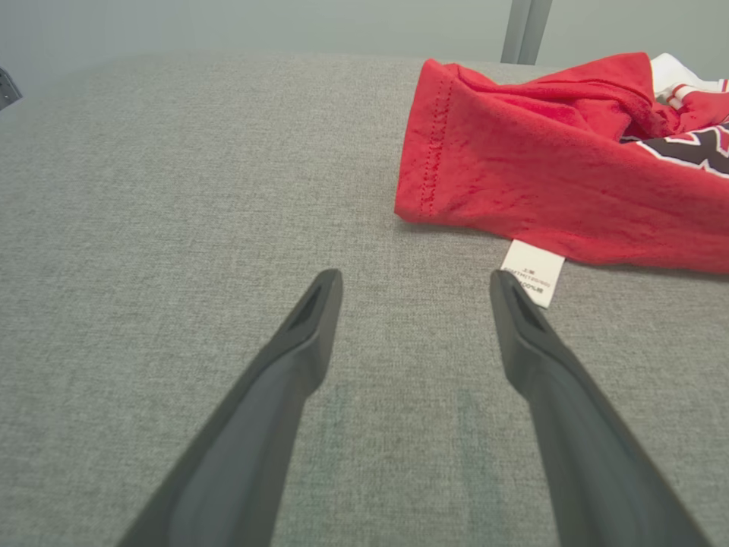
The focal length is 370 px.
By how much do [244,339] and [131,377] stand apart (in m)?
0.042

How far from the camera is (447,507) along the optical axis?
11.9cm

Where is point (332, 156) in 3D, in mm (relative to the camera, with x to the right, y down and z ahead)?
(-19, -72, 228)

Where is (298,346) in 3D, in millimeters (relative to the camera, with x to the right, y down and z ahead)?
(-14, 15, 80)

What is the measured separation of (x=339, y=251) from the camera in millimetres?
179

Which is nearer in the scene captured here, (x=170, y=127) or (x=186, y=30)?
(x=170, y=127)

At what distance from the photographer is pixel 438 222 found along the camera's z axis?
179 millimetres

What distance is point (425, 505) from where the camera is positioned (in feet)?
0.395

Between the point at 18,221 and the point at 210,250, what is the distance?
0.112 meters

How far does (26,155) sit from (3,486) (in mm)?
216

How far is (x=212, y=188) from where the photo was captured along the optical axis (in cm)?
21.3

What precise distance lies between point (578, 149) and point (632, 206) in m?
0.036

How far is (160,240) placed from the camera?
189 millimetres

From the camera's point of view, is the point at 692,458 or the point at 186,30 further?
the point at 186,30

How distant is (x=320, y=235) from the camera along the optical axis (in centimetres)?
18.7

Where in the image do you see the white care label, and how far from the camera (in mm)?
(531, 272), 166 mm

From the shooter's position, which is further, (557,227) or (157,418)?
(557,227)

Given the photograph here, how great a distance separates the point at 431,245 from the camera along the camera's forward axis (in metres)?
0.180
